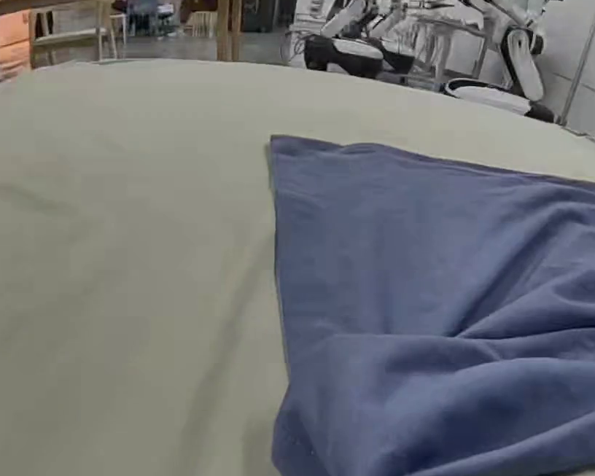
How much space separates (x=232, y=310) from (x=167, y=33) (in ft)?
23.740

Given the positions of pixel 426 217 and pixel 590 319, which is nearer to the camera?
pixel 590 319

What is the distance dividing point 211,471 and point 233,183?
24.8 centimetres

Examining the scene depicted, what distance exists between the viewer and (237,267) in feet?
0.777

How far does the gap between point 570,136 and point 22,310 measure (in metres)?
1.145

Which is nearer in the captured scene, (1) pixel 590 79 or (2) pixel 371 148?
(2) pixel 371 148

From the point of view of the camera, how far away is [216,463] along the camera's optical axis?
13.1cm

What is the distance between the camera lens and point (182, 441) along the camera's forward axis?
13.8 centimetres

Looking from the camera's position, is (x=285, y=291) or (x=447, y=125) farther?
(x=447, y=125)

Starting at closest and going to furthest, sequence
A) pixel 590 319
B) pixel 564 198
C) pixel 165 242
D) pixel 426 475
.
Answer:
pixel 426 475 < pixel 590 319 < pixel 165 242 < pixel 564 198

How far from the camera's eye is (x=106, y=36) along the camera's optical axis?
8.509 feet

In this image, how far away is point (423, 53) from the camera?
434.8 cm

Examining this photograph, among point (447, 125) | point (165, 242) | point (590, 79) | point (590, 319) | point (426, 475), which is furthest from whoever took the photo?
point (590, 79)

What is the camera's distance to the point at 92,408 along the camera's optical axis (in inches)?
5.75

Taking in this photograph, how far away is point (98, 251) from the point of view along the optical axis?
24.3 cm

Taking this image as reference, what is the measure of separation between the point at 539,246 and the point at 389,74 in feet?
15.153

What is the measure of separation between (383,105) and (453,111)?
0.178 metres

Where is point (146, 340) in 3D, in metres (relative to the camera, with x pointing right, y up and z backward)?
(-0.071, -0.045, -0.182)

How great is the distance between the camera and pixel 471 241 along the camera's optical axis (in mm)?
265

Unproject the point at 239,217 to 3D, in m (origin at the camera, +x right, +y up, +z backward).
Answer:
(-0.040, 0.015, -0.289)

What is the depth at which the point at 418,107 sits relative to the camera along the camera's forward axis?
2.476ft

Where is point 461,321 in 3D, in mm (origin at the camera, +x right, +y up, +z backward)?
(86, -42, -201)

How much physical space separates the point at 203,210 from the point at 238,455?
0.194 meters
